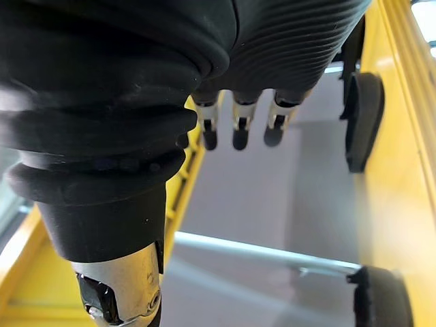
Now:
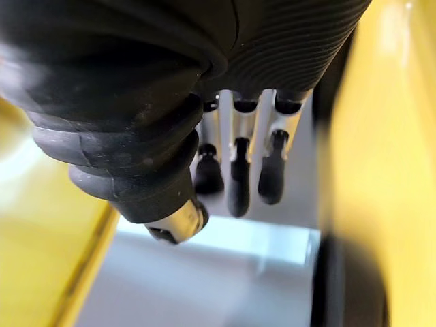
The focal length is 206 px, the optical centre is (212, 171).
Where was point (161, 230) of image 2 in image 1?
on the gripper
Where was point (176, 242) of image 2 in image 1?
on the gripper
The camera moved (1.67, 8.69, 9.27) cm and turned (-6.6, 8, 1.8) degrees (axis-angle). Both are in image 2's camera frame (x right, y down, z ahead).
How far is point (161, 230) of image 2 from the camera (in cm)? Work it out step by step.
In image 1: it moves with the camera, so can't triangulate
Depth by eye ≈ 10.3 cm
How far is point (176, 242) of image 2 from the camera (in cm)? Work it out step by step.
In image 1: it moves with the camera, so can't triangulate
Depth by eye ≈ 11.1 cm
